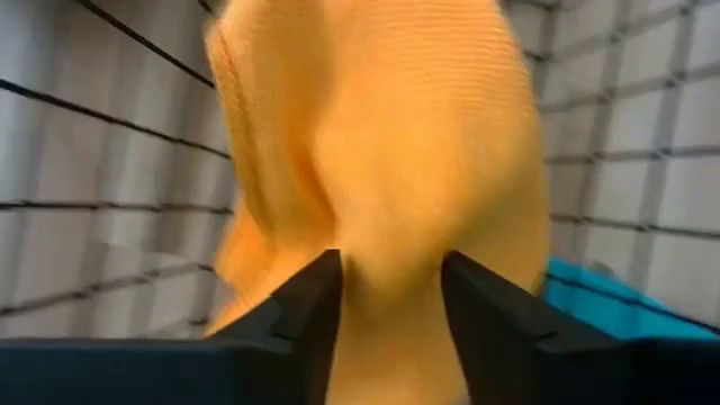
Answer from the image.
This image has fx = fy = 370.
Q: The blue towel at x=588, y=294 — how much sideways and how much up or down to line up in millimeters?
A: right: 123 millimetres, down: 65 millimetres
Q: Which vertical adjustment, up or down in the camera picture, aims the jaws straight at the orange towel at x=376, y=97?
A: up
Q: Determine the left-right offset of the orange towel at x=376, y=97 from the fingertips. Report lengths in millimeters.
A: left: 6 millimetres
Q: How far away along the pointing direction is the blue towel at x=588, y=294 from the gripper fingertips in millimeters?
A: 86 millimetres
